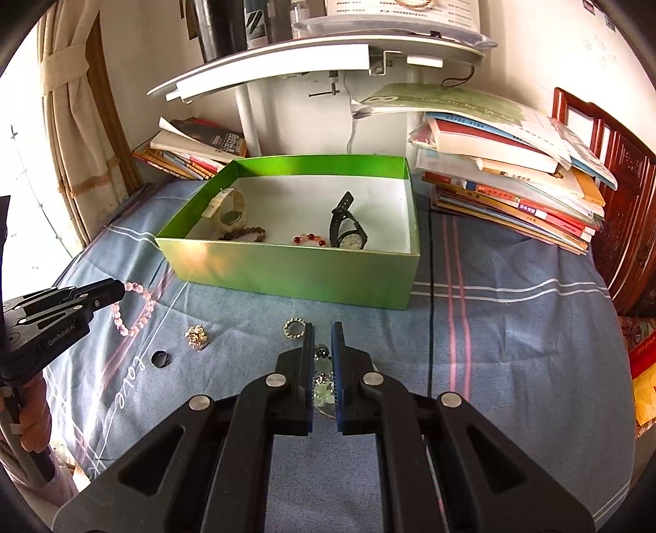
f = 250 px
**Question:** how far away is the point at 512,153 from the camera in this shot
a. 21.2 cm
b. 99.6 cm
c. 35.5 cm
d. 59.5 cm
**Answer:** a

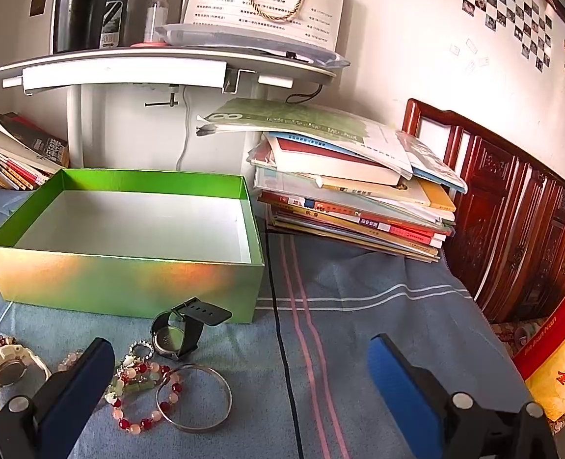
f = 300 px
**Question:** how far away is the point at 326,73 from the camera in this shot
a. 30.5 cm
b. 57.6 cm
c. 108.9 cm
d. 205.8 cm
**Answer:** a

